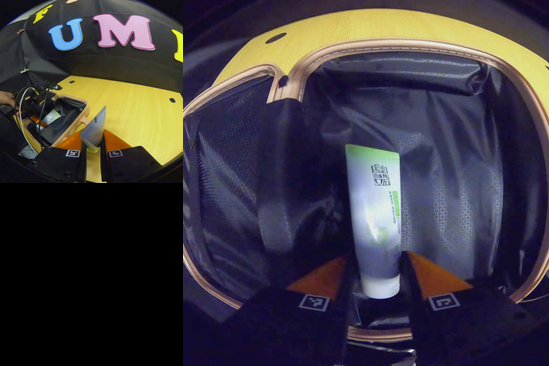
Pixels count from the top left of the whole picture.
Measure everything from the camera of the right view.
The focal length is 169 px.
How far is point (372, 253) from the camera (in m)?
0.110
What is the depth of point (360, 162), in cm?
10.6
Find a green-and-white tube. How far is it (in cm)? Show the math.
Pixel: (373, 210)
Edges: (351, 222), (401, 220)
Span in the image = sqrt((401 - 351)^2 + (222 - 220)^2) = 50 px
Physical span: about 3.4 cm
Depth = focal length * physical span / span in the image = 169 * 3.4 / 50 = 11.5 cm
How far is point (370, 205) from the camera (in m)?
0.107
